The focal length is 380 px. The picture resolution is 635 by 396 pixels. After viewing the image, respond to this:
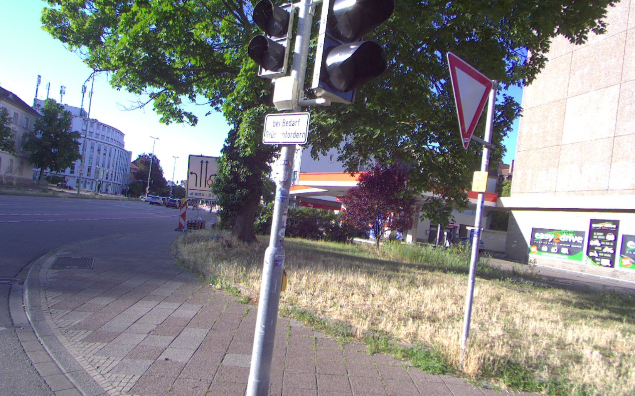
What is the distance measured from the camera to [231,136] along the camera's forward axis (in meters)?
11.6

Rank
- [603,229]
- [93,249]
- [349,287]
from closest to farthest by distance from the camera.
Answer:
[349,287]
[93,249]
[603,229]

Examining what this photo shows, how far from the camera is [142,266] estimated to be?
7407 millimetres

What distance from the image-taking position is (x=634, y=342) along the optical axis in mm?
5320

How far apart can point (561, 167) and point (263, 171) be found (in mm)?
20326

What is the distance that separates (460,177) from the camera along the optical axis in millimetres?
8892

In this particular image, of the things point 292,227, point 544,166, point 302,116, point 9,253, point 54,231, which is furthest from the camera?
point 544,166

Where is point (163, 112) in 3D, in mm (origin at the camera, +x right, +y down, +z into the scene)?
(-4774, -2530, 11692)

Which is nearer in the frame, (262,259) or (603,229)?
(262,259)

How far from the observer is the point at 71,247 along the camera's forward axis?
8.82m

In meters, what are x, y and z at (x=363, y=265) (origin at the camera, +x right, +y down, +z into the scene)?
(1.24, 1.79, 10.39)

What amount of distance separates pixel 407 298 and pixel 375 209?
957 centimetres

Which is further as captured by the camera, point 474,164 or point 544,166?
point 544,166

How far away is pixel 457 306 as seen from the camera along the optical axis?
20.8ft

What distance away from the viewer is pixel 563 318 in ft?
21.2

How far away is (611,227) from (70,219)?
2654 cm

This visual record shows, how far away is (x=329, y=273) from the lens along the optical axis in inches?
300

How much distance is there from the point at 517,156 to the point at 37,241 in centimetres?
2735

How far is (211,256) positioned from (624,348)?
7306 mm

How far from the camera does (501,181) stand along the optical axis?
264 ft

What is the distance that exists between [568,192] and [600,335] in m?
20.8

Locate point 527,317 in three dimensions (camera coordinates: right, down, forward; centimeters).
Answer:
(339, 187, 621)

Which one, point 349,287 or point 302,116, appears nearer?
point 302,116
